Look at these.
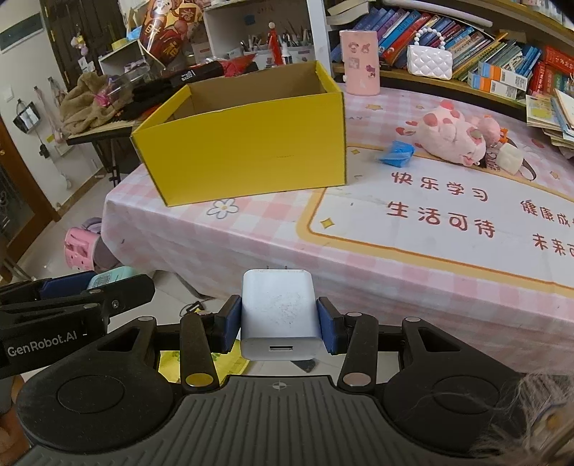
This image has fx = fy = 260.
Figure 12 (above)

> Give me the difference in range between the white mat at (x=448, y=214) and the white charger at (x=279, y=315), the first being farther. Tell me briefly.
Estimated 13.9 centimetres.
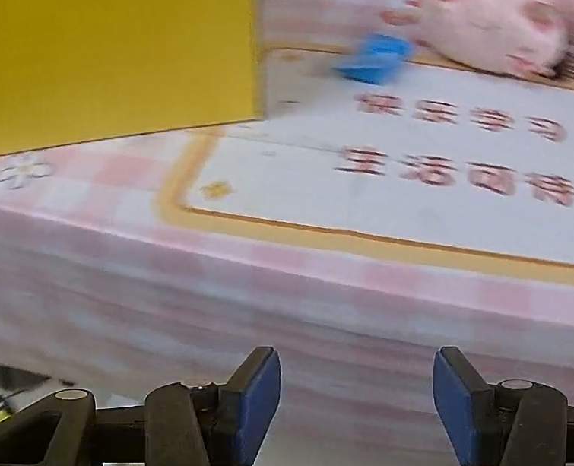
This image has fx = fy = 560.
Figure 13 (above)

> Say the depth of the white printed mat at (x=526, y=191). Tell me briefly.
About 30.3 centimetres from the camera.
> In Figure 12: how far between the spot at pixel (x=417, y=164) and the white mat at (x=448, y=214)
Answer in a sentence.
My estimate is 10.7 centimetres.
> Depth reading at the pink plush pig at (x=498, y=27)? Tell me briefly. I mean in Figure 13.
36.3 centimetres or so.
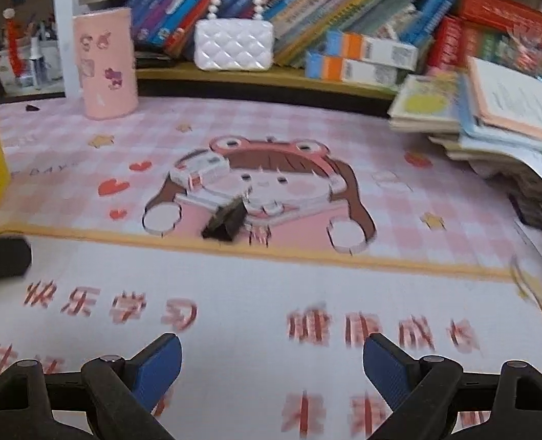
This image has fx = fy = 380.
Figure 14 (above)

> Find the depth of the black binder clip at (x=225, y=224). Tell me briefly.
Around 31.6 centimetres.
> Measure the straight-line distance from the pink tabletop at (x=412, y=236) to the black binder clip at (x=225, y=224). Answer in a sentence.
My estimate is 16.9 centimetres.
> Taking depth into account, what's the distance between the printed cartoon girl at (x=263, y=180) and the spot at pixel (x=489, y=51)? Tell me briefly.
57.8 centimetres
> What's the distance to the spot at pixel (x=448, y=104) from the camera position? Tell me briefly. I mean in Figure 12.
About 31.0 centimetres from the camera.
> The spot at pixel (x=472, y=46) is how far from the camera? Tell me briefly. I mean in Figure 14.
Depth: 61.5 centimetres.
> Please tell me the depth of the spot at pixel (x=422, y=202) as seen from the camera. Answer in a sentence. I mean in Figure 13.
Its depth is about 29.8 centimetres.
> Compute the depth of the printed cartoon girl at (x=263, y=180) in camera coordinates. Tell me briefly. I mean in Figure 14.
Around 39.8 centimetres.
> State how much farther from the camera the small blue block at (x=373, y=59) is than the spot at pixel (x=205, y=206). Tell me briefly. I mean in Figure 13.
8.0 centimetres more distance.
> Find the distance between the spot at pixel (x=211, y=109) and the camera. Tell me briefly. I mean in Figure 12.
Roughly 44.8 centimetres from the viewpoint.
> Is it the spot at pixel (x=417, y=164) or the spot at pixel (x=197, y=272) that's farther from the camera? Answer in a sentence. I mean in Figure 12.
The spot at pixel (x=197, y=272), it's more distant.
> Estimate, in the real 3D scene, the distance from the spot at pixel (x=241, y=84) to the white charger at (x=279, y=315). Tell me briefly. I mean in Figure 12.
Looks like 42.9 centimetres.
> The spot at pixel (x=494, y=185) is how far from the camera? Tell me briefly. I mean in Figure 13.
30.7 centimetres or so.
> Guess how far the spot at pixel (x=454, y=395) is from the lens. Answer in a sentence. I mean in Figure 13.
That's 10.8 centimetres.
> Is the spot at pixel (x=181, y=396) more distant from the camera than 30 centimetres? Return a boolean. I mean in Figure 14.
false
